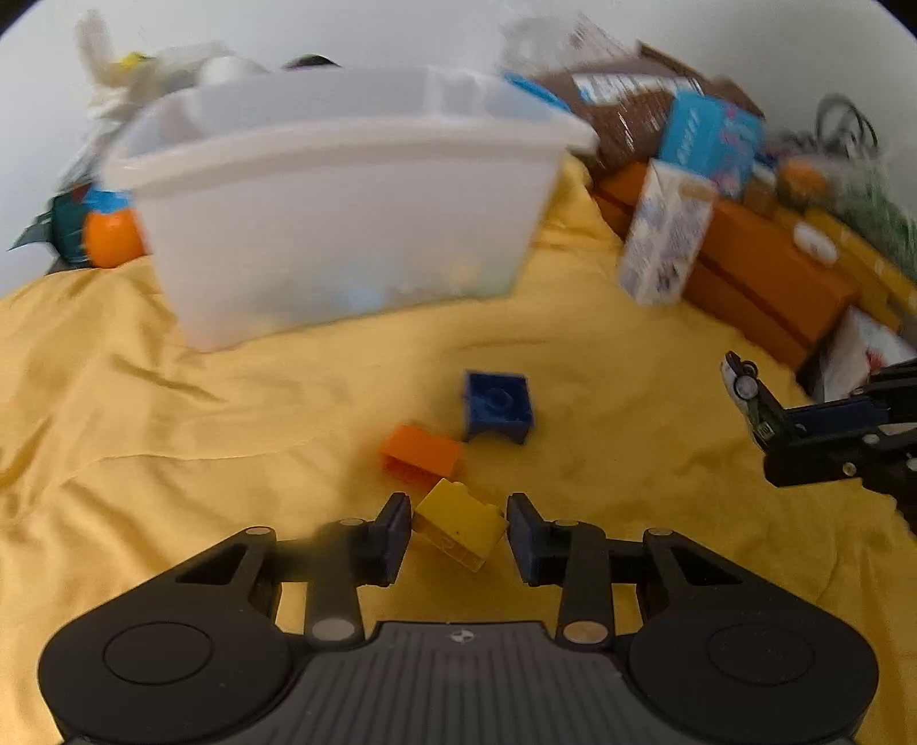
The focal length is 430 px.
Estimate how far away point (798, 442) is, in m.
0.136
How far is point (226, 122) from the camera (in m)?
0.243
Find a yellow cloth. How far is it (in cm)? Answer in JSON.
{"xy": [141, 449], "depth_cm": 16.9}
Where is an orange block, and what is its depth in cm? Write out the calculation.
Position in the image: (415, 456)
Edges: (385, 444), (454, 470)
Apparent size = √((454 − 385)² + (470 − 444)²) = 74 px
Real size ≈ 3.2 cm
Distance from the camera = focal length × real size ÷ apparent size = 430 × 3.2 ÷ 74 = 18.6 cm
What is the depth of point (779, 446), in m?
0.144
